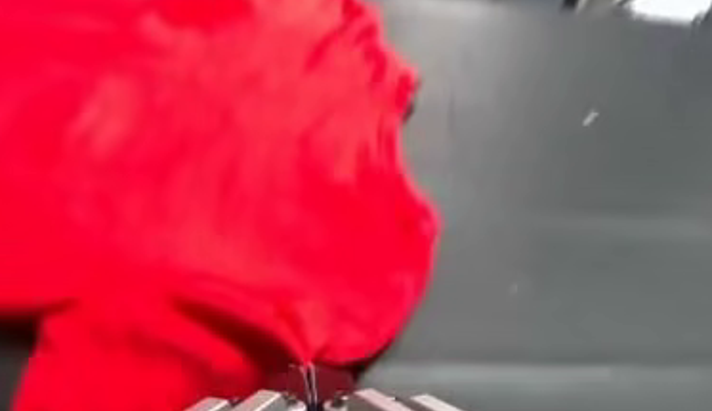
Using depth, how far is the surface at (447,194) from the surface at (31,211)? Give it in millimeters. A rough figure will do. 250 millimetres
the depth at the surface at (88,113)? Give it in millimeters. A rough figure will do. 399 millimetres
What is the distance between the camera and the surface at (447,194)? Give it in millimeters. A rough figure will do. 413 millimetres
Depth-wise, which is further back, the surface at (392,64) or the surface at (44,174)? the surface at (392,64)
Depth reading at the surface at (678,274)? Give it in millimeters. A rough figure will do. 380 millimetres
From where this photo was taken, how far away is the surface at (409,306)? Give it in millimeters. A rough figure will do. 317 millimetres
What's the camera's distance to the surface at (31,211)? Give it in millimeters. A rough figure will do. 320 millimetres
